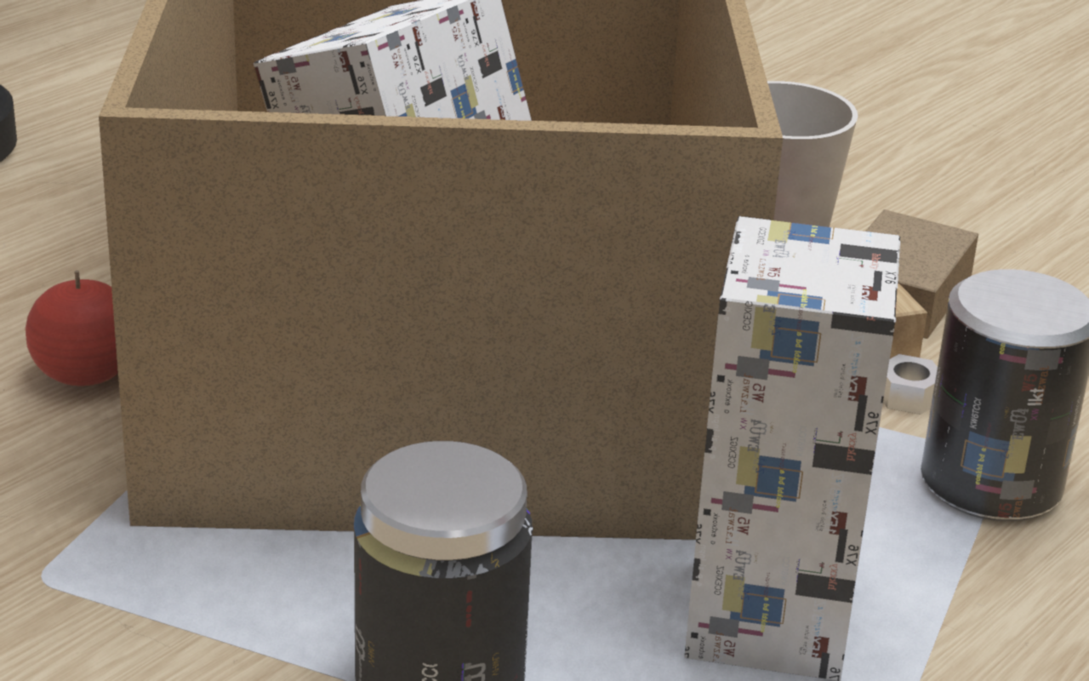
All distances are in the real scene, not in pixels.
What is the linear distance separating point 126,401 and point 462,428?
16.0cm

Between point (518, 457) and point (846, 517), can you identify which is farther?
point (518, 457)

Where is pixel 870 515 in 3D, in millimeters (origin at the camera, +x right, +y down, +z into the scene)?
(166, 89, 1026)

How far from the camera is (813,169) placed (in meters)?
1.162

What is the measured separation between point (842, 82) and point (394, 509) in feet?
2.559

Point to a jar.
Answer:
[441, 566]

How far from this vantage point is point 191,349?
37.03 inches

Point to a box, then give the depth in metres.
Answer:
[790,444], 0.855 metres

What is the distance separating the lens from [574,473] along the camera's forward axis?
0.980m

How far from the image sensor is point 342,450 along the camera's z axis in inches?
38.22

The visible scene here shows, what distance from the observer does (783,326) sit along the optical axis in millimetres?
827

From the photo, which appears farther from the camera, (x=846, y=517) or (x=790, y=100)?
(x=790, y=100)

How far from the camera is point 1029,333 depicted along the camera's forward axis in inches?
38.26

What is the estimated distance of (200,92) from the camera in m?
1.127

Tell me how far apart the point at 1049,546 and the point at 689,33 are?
385 millimetres

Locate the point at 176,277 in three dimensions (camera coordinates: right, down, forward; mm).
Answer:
(-168, -29, 921)

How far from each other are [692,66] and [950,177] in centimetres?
27.1

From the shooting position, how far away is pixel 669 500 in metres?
0.989

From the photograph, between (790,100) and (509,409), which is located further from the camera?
(790,100)
